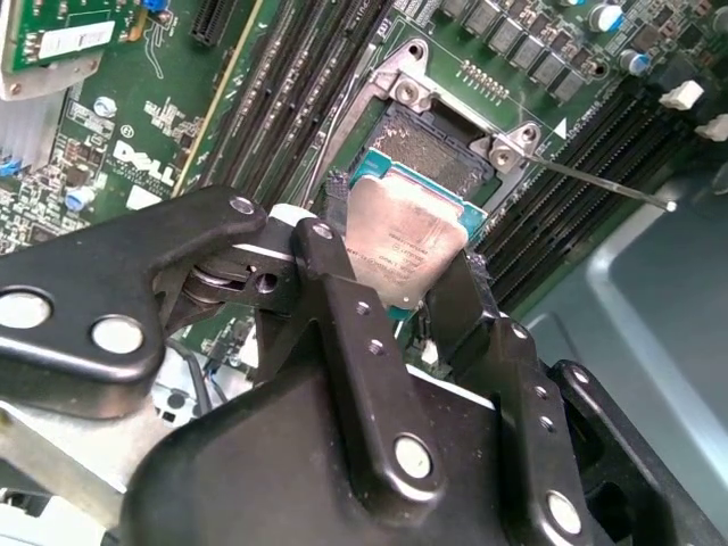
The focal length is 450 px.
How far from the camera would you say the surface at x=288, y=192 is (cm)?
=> 19.6
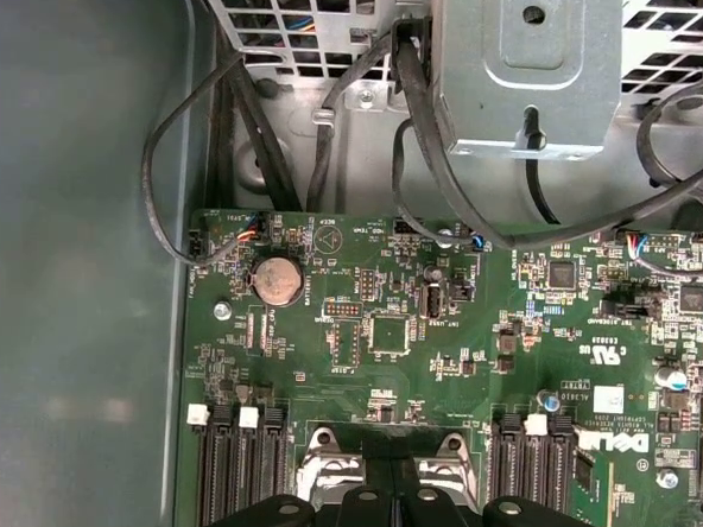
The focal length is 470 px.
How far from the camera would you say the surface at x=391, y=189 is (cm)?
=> 22.0
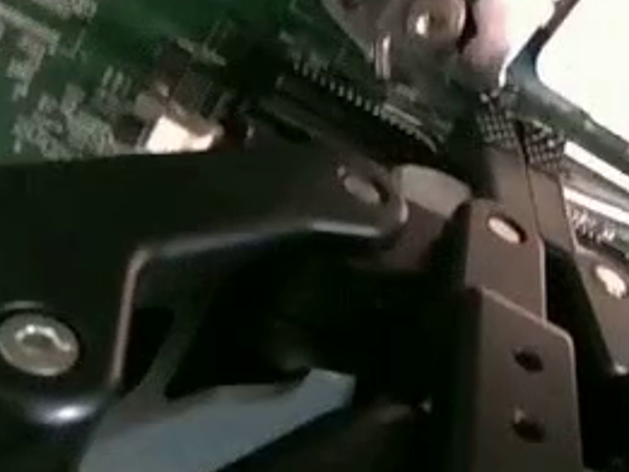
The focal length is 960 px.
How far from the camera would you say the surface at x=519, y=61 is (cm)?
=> 14.7
